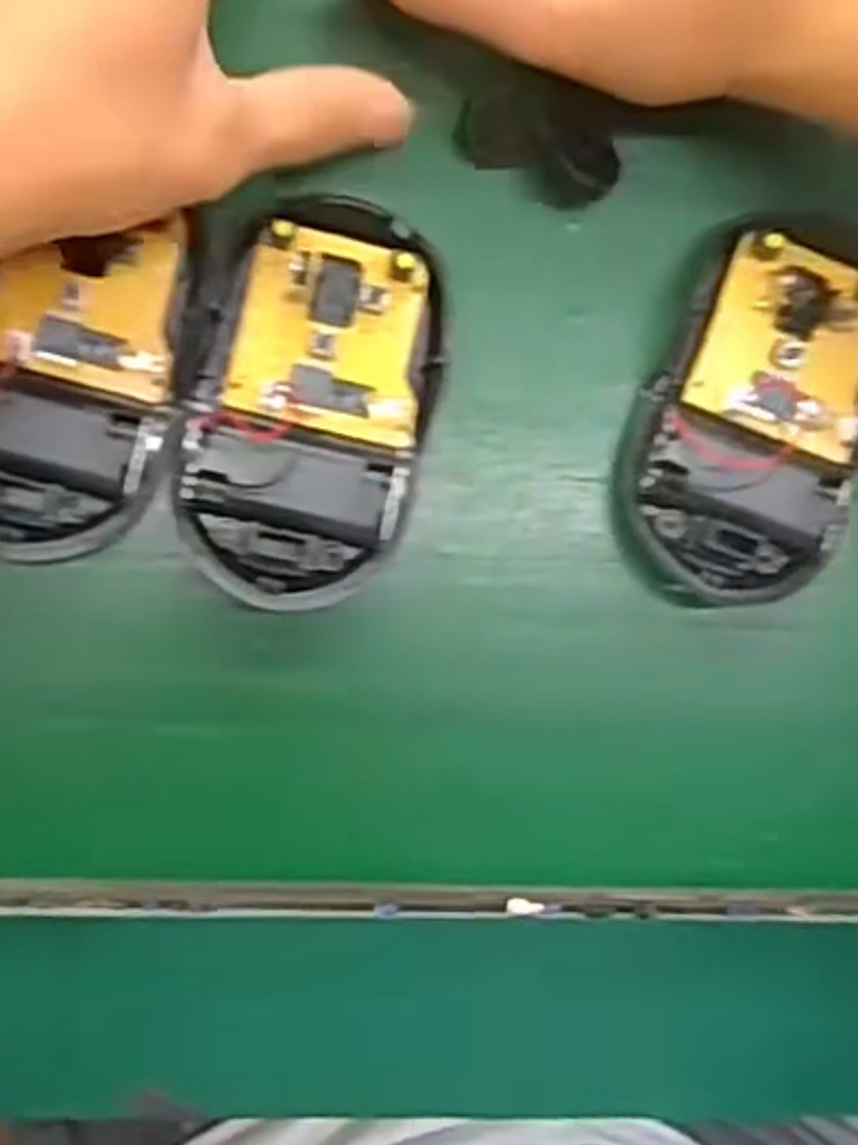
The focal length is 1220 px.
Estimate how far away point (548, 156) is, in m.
0.29
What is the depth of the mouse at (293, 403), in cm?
29.6
